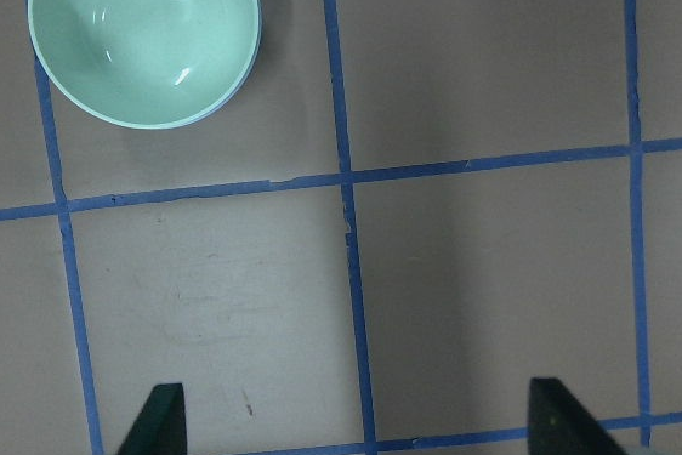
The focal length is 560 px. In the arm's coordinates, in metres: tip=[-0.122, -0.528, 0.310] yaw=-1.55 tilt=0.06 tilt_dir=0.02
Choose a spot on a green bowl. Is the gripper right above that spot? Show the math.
Green bowl: at (145, 4)
Spot straight below the gripper: (327, 238)
Error right in the image ≈ -0.141 m
Error up in the image ≈ 0.193 m
Image right, in the arm's axes = (cos(yaw), sin(yaw)) = (cos(-1.55), sin(-1.55)) = (0.021, -1.000)
Image up, in the arm's axes = (-sin(yaw), cos(yaw)) = (1.000, 0.021)
Move = error right × image right + error up × image up = -0.141 × (0.021, -1.000) + 0.193 × (1.000, 0.021) = (0.190, 0.145) m
New position = tip + move = (-0.122, -0.528) + (0.190, 0.145) = (0.068, -0.383) m
Length of the move = √(0.190² + 0.145²) = 0.239 m
Lined up (within 0.02 m)? 0.239 ≥ 0.02, so no
